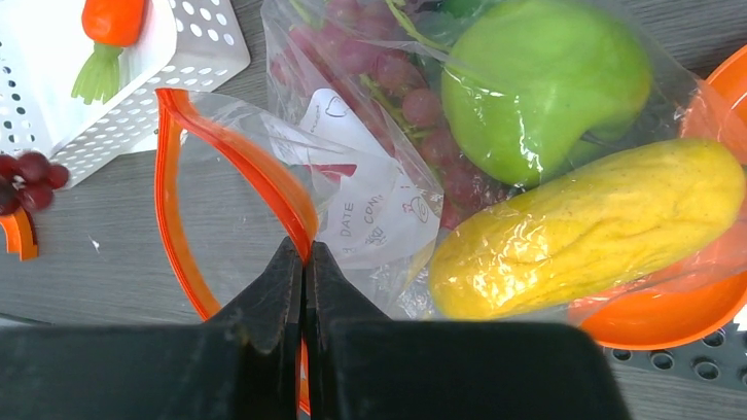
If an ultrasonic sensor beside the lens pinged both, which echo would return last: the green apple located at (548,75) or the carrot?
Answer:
the carrot
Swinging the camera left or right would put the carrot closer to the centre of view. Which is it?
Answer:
left
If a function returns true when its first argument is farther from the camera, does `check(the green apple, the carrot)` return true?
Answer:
no
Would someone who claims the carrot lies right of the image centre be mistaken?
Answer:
yes
